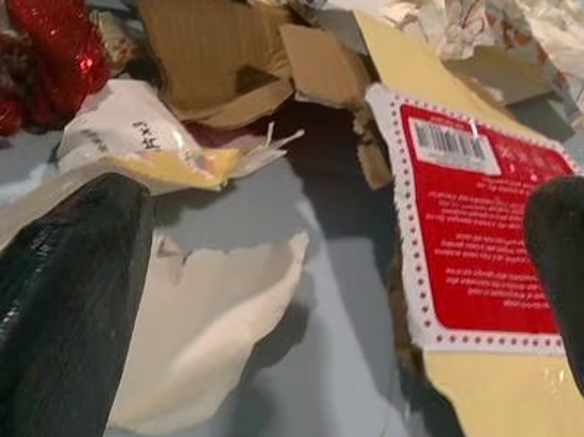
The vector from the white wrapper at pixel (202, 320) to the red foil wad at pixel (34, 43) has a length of 12 cm.
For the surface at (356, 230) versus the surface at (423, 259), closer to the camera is the surface at (423, 259).
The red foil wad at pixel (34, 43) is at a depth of 20 cm.
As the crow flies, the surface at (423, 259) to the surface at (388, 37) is 11 cm.
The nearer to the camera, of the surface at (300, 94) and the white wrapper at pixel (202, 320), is the white wrapper at pixel (202, 320).
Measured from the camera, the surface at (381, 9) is 33 cm away.
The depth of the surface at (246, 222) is 20 cm.
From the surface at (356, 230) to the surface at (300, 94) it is 5 cm.
